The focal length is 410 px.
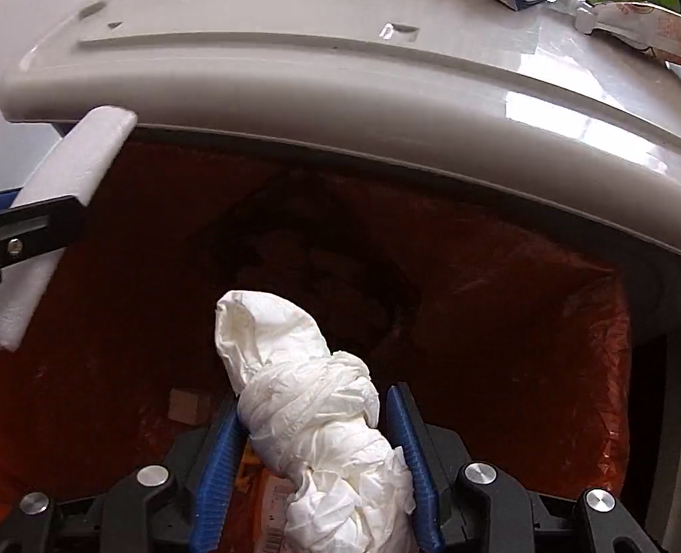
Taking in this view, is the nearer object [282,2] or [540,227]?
[540,227]

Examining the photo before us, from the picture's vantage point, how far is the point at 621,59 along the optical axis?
0.214 metres

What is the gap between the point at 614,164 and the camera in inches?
5.95

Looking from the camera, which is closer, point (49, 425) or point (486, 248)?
point (486, 248)

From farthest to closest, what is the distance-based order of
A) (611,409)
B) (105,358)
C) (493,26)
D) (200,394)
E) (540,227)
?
(200,394) → (105,358) → (493,26) → (540,227) → (611,409)

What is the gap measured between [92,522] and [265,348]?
0.215 feet

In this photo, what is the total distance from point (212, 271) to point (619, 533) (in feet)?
1.019

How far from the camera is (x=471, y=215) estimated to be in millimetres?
193

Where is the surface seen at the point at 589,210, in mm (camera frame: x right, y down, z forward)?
(111, -30, 158)

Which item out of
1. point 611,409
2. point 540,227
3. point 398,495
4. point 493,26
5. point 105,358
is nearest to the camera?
point 398,495

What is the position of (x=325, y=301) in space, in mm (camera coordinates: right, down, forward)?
(-10, 17, 290)

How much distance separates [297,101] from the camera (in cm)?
17.2

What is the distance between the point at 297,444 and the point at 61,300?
0.834ft

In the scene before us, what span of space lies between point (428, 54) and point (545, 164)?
0.088m

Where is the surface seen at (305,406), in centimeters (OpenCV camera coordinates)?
(-0.8, 3.1, 9.3)

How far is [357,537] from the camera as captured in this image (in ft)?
0.239

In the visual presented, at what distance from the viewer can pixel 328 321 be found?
0.303 metres

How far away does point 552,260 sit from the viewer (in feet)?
0.611

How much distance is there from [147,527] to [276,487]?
35.2 centimetres

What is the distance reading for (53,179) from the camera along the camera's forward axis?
0.130 metres

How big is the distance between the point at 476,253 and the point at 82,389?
31.4 cm

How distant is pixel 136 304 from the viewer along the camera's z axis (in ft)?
1.106

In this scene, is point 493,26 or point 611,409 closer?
point 611,409
